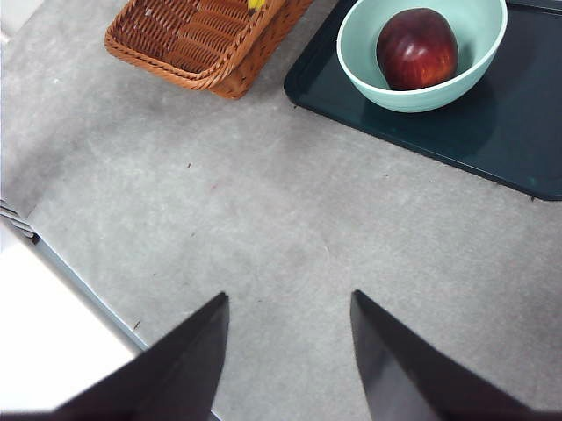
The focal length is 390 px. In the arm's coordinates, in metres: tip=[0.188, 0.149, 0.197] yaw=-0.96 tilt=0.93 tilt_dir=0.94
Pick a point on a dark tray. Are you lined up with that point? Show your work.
Dark tray: at (493, 132)
Going straight down, the gripper lands at: (389, 367)
Offset right in the image ≈ 0.097 m
Offset up in the image ≈ 0.161 m
Image right, in the arm's axes = (cos(yaw), sin(yaw)) = (cos(-0.96), sin(-0.96)) = (0.574, -0.819)
Image up, in the arm's axes = (-sin(yaw), cos(yaw)) = (0.819, 0.574)
Move = offset right * image right + offset up * image up = 0.097 * (0.574, -0.819) + 0.161 * (0.819, 0.574) = (0.188, 0.013) m
New position = tip + move = (0.188, 0.149) + (0.188, 0.013) = (0.376, 0.162) m
Distance to move = sqrt(0.188^2 + 0.013^2) = 0.188 m
Lined up (within 0.02 m)? 0.188 >= 0.02, so no
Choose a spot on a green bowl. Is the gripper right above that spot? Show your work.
Green bowl: at (414, 92)
Going straight down, the gripper lands at: (389, 367)
Offset right in the image ≈ 0.048 m
Offset up in the image ≈ 0.169 m
Image right, in the arm's axes = (cos(yaw), sin(yaw)) = (cos(-0.96), sin(-0.96)) = (0.574, -0.819)
Image up, in the arm's axes = (-sin(yaw), cos(yaw)) = (0.819, 0.574)
Move = offset right * image right + offset up * image up = 0.048 * (0.574, -0.819) + 0.169 * (0.819, 0.574) = (0.166, 0.058) m
New position = tip + move = (0.188, 0.149) + (0.166, 0.058) = (0.354, 0.207) m
Distance to move = sqrt(0.166^2 + 0.058^2) = 0.176 m
Lined up (within 0.02 m)? 0.176 >= 0.02, so no
